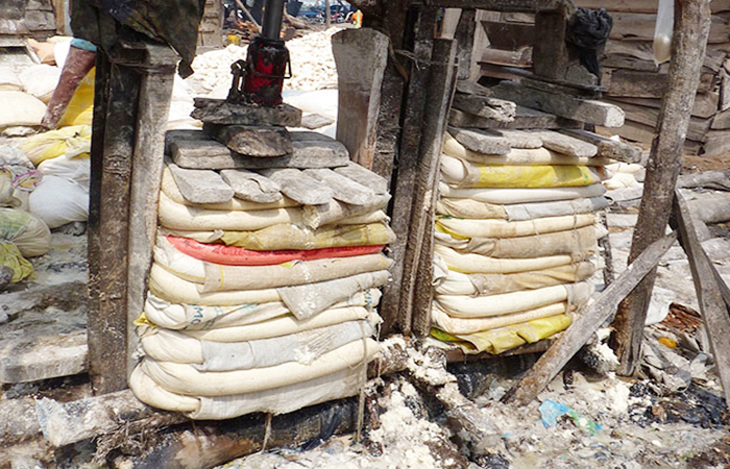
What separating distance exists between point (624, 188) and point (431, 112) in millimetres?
5380

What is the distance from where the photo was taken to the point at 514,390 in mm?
3598

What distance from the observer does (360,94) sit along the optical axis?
3.04 m

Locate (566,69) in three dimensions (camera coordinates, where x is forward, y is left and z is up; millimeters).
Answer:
(3770, -1153, 945)

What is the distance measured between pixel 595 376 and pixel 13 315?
11.2ft

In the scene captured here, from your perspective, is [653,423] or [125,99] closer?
[125,99]

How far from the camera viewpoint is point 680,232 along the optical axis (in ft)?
12.5

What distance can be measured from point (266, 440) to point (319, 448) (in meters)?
0.28

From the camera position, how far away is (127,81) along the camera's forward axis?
2461 mm

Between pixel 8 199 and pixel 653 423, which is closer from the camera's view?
pixel 653 423

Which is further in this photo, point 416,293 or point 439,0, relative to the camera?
point 416,293

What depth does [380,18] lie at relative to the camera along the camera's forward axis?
3066 millimetres

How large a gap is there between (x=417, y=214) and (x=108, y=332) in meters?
1.57

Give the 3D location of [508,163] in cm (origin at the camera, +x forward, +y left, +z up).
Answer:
(337, -73, 37)

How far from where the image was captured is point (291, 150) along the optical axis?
2.70 metres

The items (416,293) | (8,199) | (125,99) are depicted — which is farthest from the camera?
(8,199)

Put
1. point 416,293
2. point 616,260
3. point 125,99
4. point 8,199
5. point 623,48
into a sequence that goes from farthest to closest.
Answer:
1. point 623,48
2. point 616,260
3. point 8,199
4. point 416,293
5. point 125,99

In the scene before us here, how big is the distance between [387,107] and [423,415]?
1565 mm

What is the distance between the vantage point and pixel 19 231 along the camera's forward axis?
4328 millimetres

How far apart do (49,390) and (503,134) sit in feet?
8.10

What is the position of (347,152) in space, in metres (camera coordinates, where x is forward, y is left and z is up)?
(3.04, 0.08, 0.38)

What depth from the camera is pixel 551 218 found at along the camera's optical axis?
3.60 m

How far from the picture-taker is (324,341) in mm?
2838
